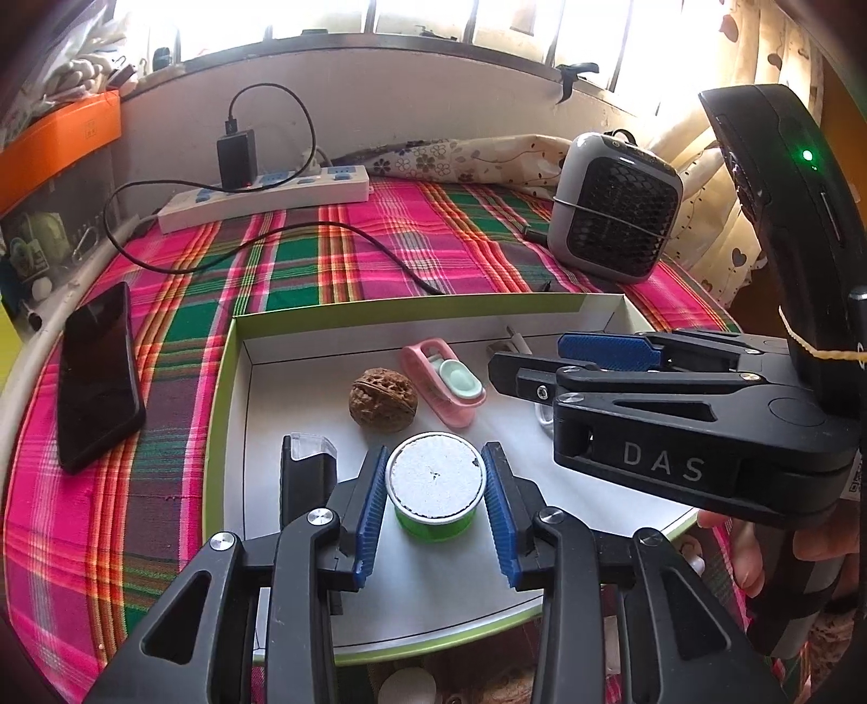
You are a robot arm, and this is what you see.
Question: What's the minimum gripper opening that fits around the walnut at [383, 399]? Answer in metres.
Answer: 0.029 m

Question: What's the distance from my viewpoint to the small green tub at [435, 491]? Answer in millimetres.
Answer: 102 mm

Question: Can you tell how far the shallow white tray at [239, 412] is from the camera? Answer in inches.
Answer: 5.3 in

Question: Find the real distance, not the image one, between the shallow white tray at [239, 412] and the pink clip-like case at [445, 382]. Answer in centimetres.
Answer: 9.7 cm

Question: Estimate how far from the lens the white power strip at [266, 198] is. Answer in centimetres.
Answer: 29.0 cm

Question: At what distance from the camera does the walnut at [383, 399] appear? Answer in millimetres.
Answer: 136 mm

